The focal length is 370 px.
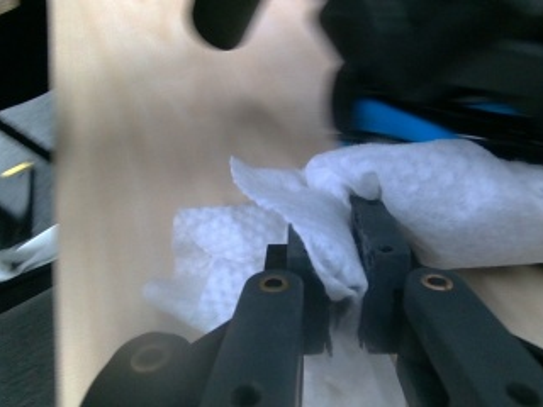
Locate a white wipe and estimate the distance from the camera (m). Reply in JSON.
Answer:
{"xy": [418, 204], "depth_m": 0.084}

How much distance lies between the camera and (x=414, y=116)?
88 millimetres

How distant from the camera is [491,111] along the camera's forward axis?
0.270 feet

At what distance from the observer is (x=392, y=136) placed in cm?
9.0

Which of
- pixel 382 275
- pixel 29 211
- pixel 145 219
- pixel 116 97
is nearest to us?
pixel 382 275

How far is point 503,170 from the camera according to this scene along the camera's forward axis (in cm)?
7.7

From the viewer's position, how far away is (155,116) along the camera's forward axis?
18.1 centimetres

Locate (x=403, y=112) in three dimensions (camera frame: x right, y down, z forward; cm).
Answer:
(3.3, -2.3, 9.1)

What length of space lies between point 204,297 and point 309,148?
0.07 meters

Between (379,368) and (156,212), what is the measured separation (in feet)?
0.33

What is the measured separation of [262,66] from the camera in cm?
17.9

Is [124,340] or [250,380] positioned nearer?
[250,380]

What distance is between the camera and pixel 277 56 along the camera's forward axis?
0.590 feet

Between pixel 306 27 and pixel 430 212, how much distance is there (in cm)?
13.9

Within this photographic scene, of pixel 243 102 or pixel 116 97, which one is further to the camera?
pixel 116 97

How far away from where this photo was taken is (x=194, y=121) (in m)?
0.17

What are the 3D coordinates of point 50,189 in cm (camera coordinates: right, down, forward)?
(-71.1, -4.6, 124.6)

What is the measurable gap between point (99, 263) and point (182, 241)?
1.61 inches
